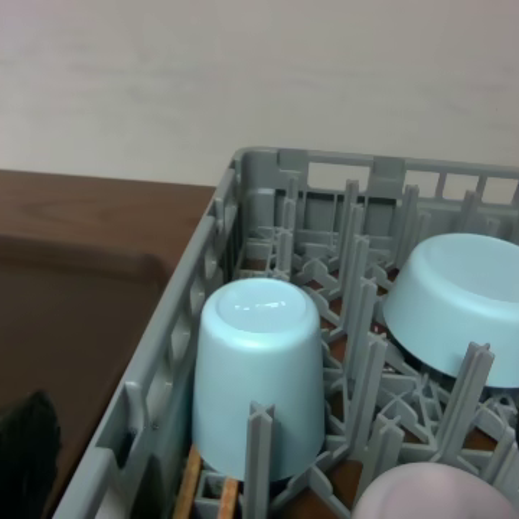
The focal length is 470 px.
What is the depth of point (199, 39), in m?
0.539
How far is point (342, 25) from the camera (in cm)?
51.8
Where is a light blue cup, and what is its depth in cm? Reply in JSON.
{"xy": [260, 351], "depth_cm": 20.7}
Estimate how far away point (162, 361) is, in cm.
22.8
